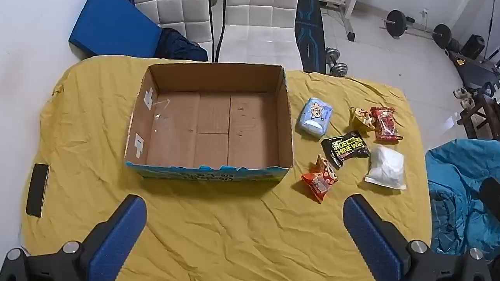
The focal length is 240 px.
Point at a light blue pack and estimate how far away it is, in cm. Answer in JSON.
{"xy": [316, 111], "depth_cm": 59.3}
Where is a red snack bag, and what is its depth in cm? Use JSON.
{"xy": [386, 130], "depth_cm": 57.9}
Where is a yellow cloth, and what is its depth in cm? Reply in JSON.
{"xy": [215, 248], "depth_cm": 45.2}
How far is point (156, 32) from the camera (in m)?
1.015
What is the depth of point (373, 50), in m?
1.864
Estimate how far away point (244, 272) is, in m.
0.430
